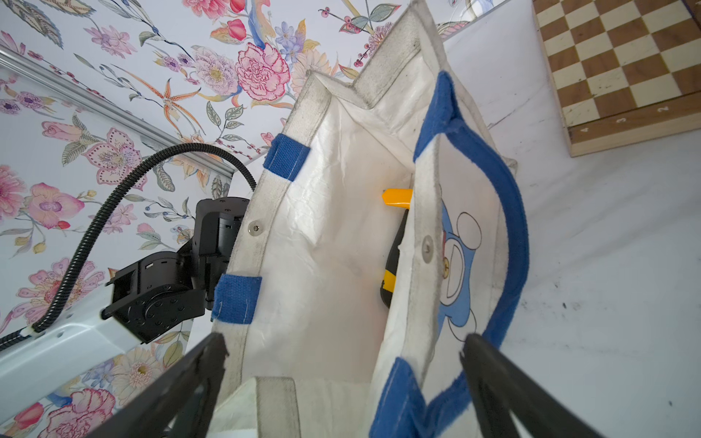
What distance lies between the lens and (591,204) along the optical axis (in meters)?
0.255

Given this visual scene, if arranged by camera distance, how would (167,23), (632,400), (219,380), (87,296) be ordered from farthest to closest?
(167,23) > (87,296) > (632,400) > (219,380)

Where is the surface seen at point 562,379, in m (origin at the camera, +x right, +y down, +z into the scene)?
(0.203, 0.146, 0.227)

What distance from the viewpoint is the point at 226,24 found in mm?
522

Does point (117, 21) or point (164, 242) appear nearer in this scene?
point (117, 21)

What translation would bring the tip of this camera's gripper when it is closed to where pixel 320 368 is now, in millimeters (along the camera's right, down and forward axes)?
(-23, 99, 153)

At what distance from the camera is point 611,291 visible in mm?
226

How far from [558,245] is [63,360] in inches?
19.54

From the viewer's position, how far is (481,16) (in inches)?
17.81

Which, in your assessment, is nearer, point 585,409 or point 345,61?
point 585,409

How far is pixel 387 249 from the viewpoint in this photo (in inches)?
14.02

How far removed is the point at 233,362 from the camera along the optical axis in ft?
0.659

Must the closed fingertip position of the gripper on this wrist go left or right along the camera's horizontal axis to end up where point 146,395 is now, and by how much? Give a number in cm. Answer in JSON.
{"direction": "left", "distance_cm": 5.1}

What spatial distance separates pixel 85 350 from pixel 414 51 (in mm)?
385

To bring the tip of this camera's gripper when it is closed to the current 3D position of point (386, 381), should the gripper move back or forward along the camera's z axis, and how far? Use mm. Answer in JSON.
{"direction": "forward", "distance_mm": 46}

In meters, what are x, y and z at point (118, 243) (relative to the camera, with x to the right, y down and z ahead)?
(-0.624, 0.088, 0.681)

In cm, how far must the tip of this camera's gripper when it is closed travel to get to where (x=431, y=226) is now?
7.0

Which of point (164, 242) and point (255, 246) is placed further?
point (164, 242)

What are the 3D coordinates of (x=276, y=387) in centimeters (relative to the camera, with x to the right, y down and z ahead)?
(-4.1, 10.3, 15.2)

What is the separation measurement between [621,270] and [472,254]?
4.79 inches

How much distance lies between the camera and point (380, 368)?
15.7cm

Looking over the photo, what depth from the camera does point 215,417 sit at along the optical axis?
0.159 meters

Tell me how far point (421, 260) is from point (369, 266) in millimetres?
211

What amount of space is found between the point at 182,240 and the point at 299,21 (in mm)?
699

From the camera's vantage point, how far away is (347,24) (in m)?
0.499

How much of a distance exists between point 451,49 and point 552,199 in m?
0.318

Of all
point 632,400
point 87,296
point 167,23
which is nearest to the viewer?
point 632,400
